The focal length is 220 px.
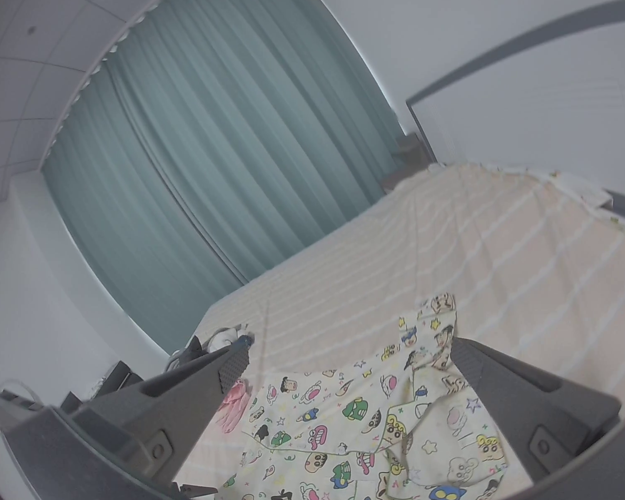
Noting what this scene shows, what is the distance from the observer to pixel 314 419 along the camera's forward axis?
14.93 inches

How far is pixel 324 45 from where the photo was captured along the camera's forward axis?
3.742 ft

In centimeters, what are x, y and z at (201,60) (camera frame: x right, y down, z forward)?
(-86.9, -134.8, 117.0)

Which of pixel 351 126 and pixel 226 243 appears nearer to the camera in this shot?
pixel 351 126

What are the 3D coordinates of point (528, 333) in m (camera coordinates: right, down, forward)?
(0.335, 0.141, 0.227)

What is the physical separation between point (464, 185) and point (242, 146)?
140.5cm

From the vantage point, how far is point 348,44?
112.5cm

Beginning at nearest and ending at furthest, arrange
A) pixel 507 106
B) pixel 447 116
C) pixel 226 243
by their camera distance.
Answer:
1. pixel 507 106
2. pixel 447 116
3. pixel 226 243

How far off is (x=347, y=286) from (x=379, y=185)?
1.109 meters

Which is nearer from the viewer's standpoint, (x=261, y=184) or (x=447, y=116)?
(x=447, y=116)

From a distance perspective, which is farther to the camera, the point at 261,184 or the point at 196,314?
the point at 196,314

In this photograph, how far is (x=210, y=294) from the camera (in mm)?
1905

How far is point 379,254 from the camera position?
0.771 meters

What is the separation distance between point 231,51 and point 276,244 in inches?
58.83

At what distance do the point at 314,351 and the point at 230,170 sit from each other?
1389 millimetres

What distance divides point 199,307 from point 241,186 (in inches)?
48.80

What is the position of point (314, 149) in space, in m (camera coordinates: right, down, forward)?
(0.005, -0.702, 1.429)

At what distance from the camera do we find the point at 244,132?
4.539 feet

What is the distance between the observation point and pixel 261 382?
0.592 meters

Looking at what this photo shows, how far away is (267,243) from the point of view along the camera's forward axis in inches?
67.05

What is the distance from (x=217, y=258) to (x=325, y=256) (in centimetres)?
108.8

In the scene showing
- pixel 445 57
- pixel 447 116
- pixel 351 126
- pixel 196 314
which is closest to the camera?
pixel 445 57

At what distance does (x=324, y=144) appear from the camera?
141.3 centimetres
